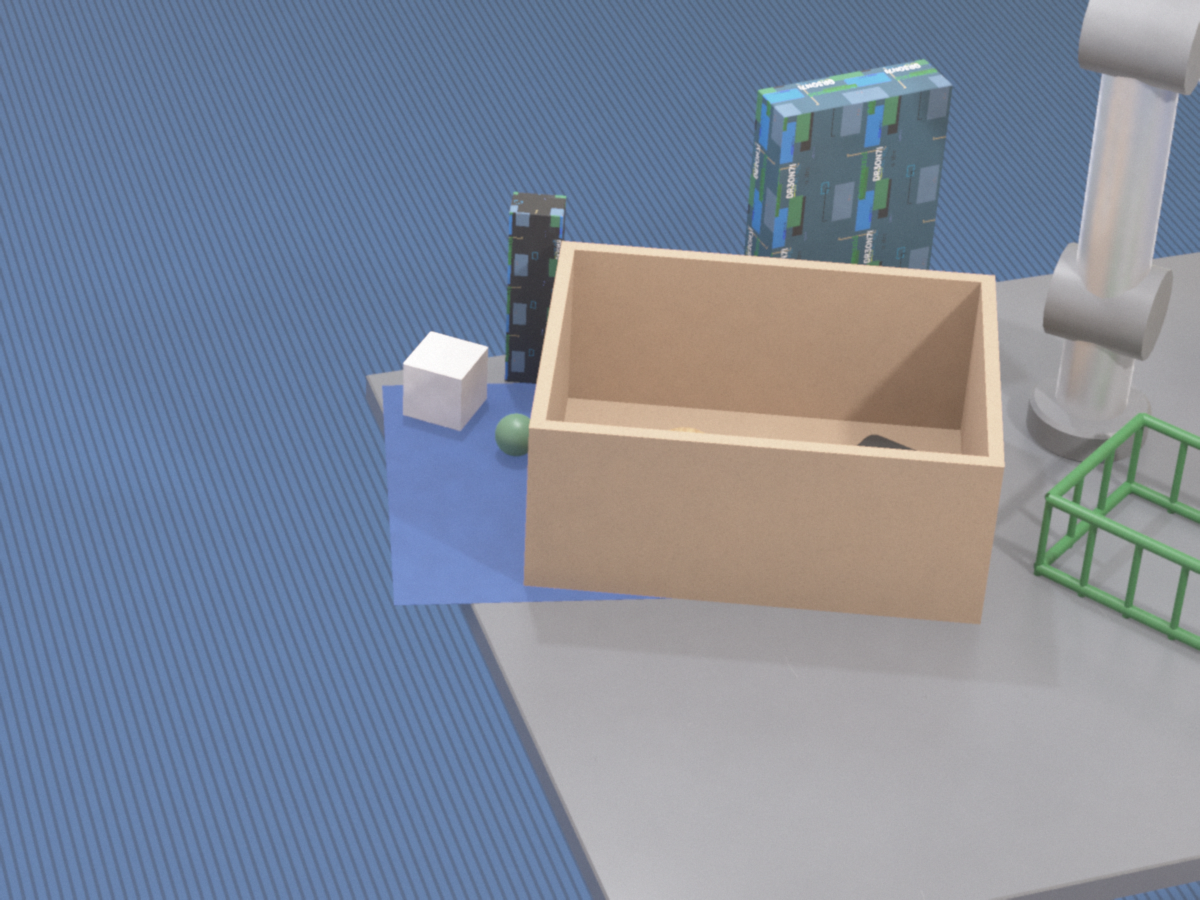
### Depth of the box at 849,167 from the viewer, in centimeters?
276 cm

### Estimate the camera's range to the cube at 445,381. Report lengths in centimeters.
274 cm

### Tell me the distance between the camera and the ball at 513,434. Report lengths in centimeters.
271 cm

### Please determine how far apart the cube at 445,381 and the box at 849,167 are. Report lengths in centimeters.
43 cm

